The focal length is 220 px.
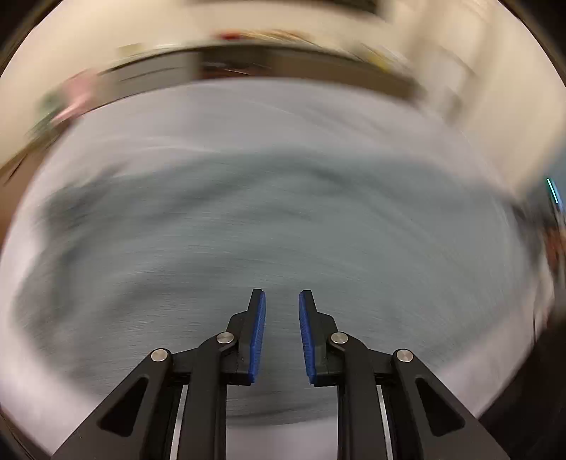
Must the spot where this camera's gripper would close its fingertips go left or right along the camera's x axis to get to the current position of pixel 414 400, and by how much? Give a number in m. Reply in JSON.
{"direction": "right", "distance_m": 0.042}

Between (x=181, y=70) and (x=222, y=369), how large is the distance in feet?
5.095

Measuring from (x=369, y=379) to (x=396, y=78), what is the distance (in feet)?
5.911

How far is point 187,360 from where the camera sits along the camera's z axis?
0.070m

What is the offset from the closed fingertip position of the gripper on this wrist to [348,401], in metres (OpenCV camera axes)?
(0.020, 0.013, -0.081)

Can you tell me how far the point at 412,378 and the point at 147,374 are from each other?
92 millimetres

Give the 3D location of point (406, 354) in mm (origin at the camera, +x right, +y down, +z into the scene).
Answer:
(49, 45, 66)

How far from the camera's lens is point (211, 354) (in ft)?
0.228

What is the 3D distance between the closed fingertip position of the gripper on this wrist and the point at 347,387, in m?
0.080

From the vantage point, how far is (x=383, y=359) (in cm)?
6.9

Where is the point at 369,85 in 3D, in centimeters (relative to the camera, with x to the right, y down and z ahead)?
(63.0, -108.5, 117.6)

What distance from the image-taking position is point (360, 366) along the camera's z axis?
0.207ft

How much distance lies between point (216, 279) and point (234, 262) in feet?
0.077

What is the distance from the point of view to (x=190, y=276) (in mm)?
189

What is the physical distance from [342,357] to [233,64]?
1613mm

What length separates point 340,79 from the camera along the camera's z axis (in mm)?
1139

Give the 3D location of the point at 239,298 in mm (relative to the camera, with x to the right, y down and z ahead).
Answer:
(-35, 51, 182)

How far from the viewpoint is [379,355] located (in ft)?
0.235

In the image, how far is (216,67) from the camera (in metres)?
1.092

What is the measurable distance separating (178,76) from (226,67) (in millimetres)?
326

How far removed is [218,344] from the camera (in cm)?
7.5
